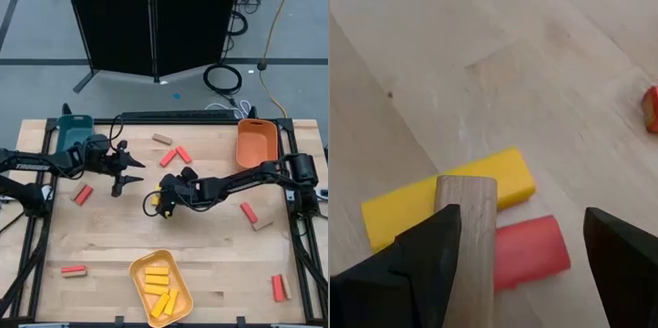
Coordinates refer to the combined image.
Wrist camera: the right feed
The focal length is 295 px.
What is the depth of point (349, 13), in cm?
16.1
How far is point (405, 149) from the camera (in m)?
0.138
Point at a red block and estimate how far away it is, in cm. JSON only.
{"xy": [529, 251], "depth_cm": 11.5}
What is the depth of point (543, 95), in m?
0.154
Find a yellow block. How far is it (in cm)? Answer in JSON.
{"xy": [405, 208], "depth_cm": 12.2}
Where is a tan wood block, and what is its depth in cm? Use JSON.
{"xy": [468, 238], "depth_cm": 10.8}
